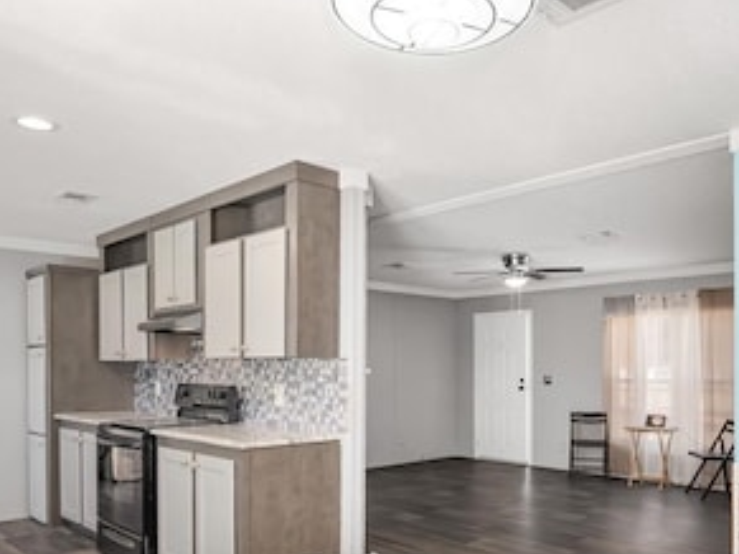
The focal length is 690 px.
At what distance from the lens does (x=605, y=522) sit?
18.2 feet

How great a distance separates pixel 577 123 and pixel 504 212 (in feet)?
5.98

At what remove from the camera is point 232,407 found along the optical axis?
5.07 meters

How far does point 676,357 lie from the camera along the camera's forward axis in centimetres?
744

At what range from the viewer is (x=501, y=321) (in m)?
9.52

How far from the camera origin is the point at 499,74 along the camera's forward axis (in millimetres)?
2757

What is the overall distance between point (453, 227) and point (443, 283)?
3.48 m

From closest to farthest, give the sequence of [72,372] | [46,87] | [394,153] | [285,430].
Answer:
[46,87]
[394,153]
[285,430]
[72,372]

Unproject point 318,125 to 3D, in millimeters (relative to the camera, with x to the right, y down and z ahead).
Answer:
(-214, -681, 3396)

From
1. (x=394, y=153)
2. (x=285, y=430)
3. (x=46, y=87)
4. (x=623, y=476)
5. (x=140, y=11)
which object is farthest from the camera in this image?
(x=623, y=476)

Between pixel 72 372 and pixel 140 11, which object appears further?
pixel 72 372

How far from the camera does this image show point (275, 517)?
12.5ft

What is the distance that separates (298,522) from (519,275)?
363 cm

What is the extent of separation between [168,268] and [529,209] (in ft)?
8.51

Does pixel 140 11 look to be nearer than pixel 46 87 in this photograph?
Yes

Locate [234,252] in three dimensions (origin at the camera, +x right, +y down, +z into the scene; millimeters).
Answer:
(-814, -121, 4493)

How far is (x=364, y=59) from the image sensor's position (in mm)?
2670

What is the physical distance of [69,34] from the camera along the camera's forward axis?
8.49 ft

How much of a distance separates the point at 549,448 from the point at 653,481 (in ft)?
5.03

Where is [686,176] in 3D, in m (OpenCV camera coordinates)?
(1.88, -0.58, 3.99)

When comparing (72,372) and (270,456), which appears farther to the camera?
(72,372)

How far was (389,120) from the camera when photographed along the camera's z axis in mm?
3289

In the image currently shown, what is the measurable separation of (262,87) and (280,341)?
1574 mm
